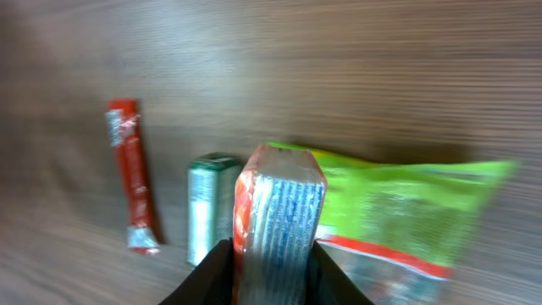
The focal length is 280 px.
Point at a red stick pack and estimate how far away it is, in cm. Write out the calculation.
Location: (121, 115)
Endpoints: (120, 99), (143, 253)
Apparent span = √((143 - 120)² + (253 - 99)²) = 156 px
Actual span ≈ 15.5 cm
Depth = focal length × actual span / apparent span = 280 × 15.5 / 156 = 27.8 cm
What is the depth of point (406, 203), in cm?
16.4
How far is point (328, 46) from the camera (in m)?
0.19
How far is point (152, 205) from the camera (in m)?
0.27
